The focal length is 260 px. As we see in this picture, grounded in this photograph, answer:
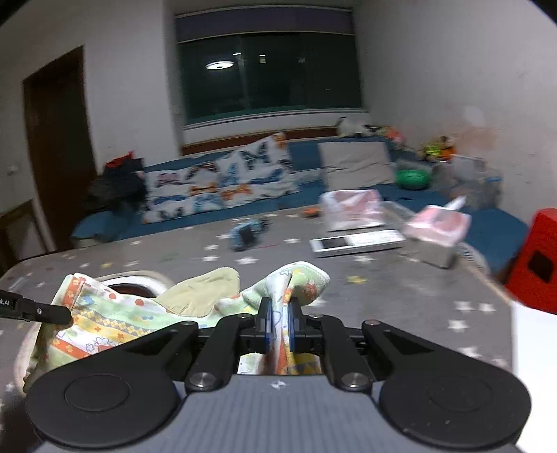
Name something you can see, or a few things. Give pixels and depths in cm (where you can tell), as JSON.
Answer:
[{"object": "blue toy", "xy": [245, 235], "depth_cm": 47.5}, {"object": "garment", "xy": [111, 324]}, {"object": "white tablet", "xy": [355, 242], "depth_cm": 42.6}, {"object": "butterfly-print pillow", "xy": [219, 181], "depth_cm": 186.2}, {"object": "red box", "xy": [536, 261]}]

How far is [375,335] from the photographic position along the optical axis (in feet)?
0.262

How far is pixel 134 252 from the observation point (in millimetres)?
519

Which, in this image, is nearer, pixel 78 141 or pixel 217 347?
pixel 217 347

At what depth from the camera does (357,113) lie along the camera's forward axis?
2660mm

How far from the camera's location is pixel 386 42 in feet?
6.191

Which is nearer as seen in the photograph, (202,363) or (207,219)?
(202,363)

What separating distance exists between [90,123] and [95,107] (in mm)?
152

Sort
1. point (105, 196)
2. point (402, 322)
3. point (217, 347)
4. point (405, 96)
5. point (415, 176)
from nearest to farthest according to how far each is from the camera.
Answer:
1. point (217, 347)
2. point (402, 322)
3. point (105, 196)
4. point (415, 176)
5. point (405, 96)

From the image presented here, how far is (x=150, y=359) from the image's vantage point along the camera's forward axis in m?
0.061

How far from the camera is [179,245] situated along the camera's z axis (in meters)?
0.523

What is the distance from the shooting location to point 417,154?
6.049ft

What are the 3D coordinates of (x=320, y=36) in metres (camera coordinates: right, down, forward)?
(0.484, -2.393, 2.307)

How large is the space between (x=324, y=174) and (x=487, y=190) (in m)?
1.252

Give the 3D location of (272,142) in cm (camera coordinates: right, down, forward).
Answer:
(-4.8, -75.7, 189.6)

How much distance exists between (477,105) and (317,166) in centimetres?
139.2

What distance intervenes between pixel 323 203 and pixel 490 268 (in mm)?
823

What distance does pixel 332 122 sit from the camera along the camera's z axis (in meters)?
2.552
